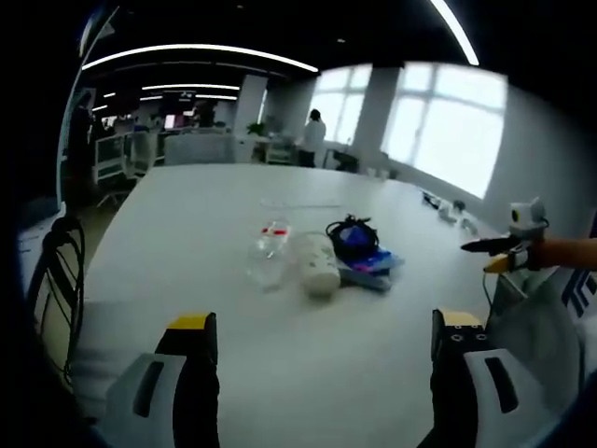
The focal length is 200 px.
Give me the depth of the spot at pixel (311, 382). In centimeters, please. approx. 16.5 centimeters
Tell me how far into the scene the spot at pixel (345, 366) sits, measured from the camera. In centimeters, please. approx. 19.0 centimeters
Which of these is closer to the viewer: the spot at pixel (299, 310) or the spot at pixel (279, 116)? the spot at pixel (299, 310)
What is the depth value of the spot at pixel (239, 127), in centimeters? approx. 470.2 centimeters
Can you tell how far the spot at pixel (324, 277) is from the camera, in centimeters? approx. 26.4 centimeters
